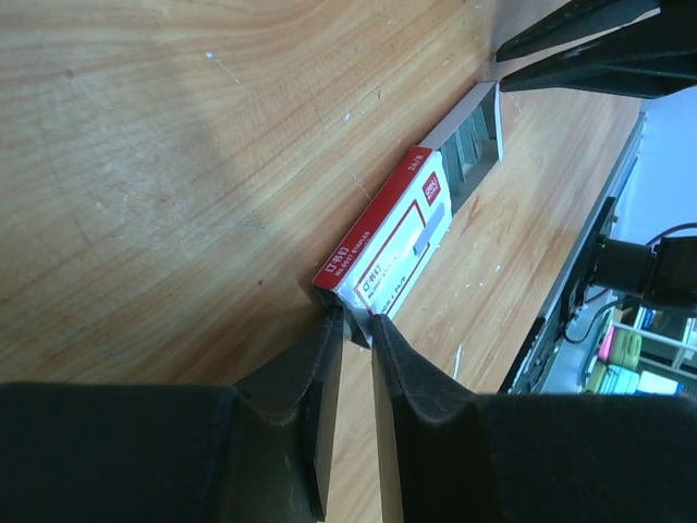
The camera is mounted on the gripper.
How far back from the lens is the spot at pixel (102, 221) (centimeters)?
~8.4 centimeters
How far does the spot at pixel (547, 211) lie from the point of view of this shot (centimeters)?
~34.8 centimeters
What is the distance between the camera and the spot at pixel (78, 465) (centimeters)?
~3.1 centimeters
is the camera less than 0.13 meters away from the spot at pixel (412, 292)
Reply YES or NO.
NO
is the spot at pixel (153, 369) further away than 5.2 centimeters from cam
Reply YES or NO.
YES
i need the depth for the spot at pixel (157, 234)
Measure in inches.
~3.7 inches
